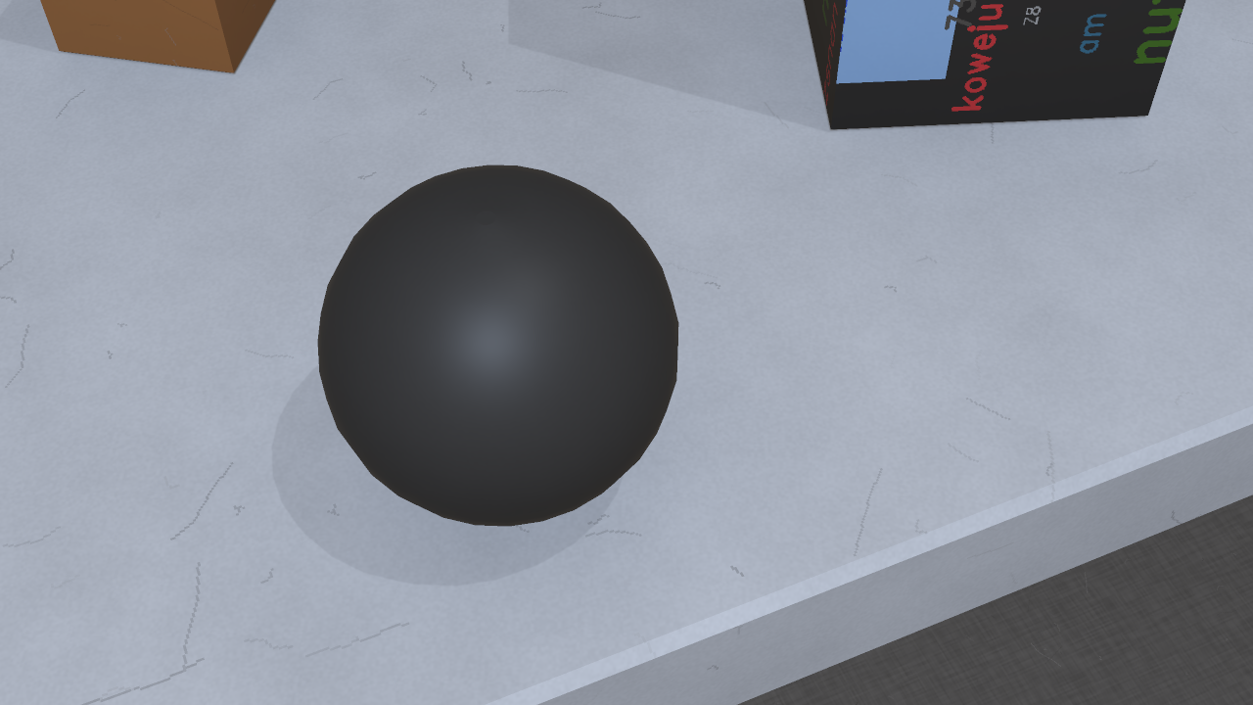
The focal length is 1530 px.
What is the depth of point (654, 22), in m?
0.317
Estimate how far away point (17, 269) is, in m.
0.273
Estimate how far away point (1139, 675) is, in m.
1.247
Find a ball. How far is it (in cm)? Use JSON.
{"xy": [498, 345], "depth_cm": 19.9}
